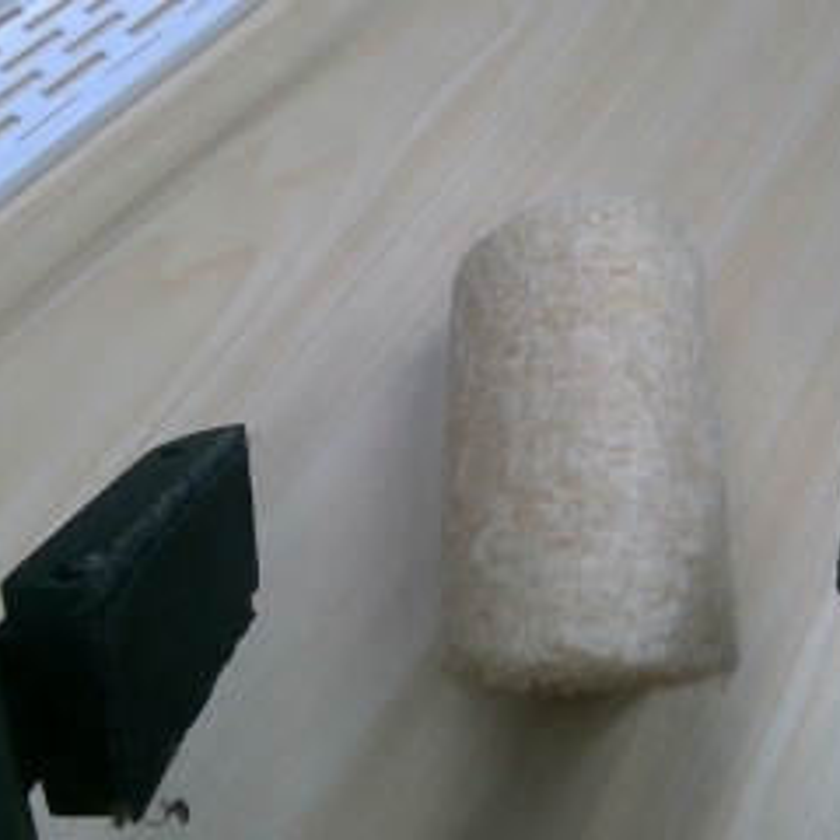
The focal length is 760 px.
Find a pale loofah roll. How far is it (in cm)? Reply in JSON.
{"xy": [582, 565], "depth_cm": 10.5}
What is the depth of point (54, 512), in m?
0.157
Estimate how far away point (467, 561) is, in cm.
11.5
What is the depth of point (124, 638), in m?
0.066
